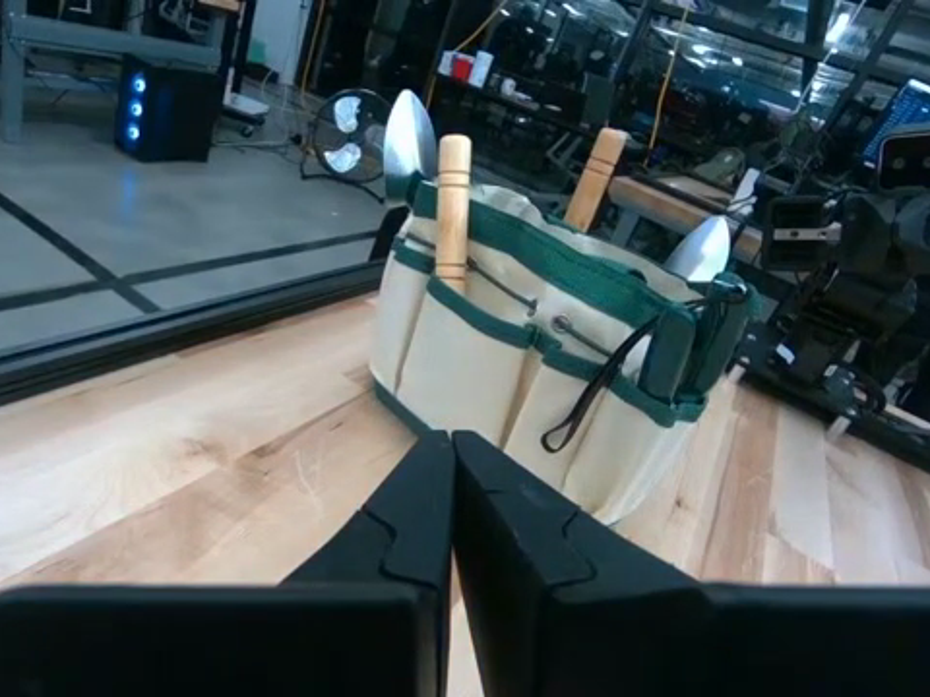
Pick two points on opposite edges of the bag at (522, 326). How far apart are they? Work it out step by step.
Actual size ≈ 20.1 cm
Edge pixels: (388, 261), (699, 414)
Size in pixels = √((699 - 388)² + (414 - 261)²) = 347 px
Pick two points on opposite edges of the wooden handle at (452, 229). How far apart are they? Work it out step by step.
Actual size ≈ 8.2 cm
Edge pixels: (451, 285), (455, 136)
Size in pixels = √((455 - 451)² + (285 - 136)²) = 149 px
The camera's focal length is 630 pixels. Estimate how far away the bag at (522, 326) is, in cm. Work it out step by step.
Distance from the camera = focal length · actual size / size in pixels = 630 · 20.1 / 347 = 36.5 cm
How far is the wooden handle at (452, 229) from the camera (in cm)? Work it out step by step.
Distance from the camera = focal length · actual size / size in pixels = 630 · 8.2 / 149 = 34.7 cm
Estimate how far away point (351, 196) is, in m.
4.256
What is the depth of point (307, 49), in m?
4.722
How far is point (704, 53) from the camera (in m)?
3.653
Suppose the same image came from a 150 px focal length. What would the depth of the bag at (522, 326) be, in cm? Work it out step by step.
Distance from the camera = focal length · actual size / size in pixels = 150 · 20.1 / 347 = 8.7 cm
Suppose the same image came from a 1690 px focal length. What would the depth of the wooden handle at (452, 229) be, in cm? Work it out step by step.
Distance from the camera = focal length · actual size / size in pixels = 1690 · 8.2 / 149 = 93.0 cm
